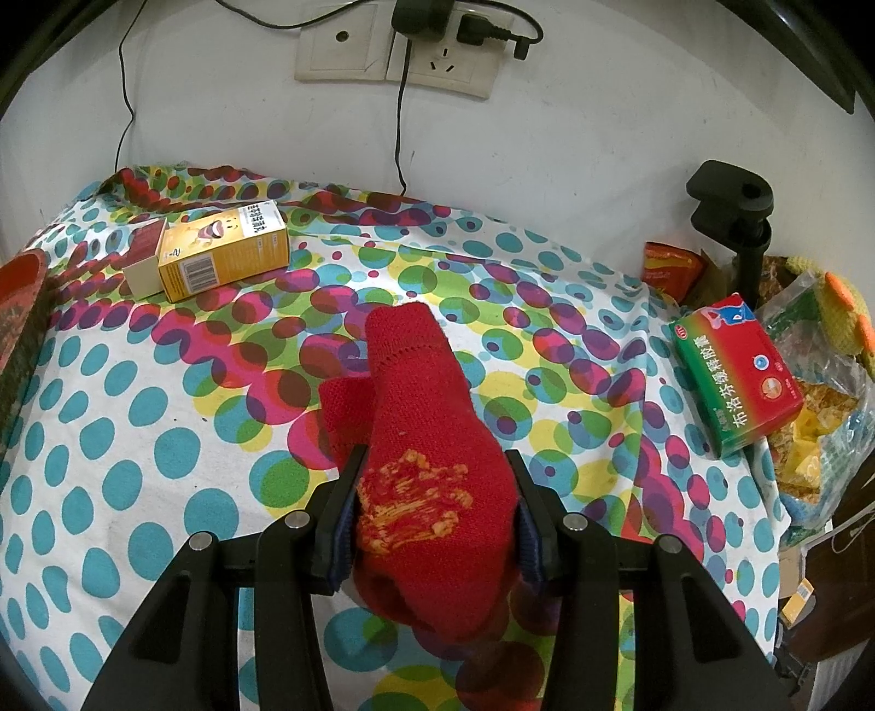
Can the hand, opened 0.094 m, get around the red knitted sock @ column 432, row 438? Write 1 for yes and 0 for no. 1
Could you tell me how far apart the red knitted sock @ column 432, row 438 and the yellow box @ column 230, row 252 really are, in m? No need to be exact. 0.17
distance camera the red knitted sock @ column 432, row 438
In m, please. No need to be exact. 0.09
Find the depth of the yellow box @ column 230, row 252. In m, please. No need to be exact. 0.16
